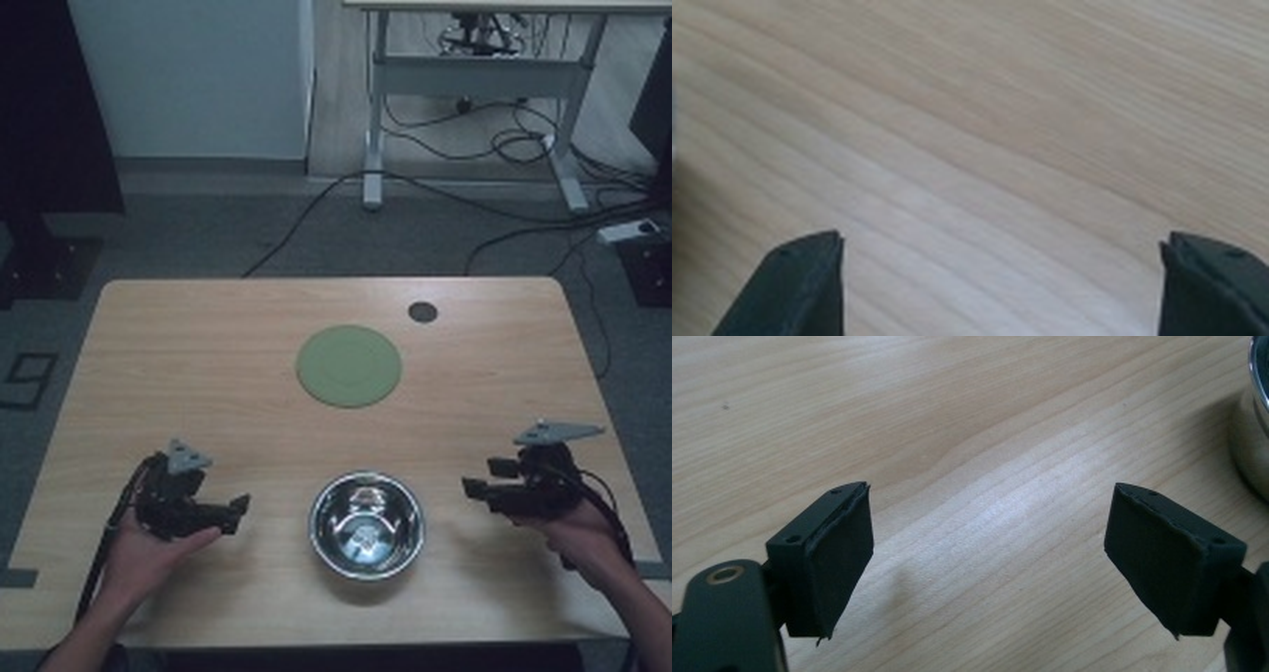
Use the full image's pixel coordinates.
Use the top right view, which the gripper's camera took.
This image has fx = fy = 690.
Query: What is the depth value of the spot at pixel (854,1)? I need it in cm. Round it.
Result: It's about 24 cm away.
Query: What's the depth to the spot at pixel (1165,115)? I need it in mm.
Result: Its depth is about 193 mm.
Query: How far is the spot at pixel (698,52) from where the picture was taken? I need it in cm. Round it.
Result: The depth is 24 cm.
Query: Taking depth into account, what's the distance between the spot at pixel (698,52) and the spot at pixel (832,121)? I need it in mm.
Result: roughly 65 mm
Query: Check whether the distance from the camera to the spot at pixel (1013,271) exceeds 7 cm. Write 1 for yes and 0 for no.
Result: 1
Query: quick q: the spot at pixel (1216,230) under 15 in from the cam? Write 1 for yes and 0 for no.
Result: 1
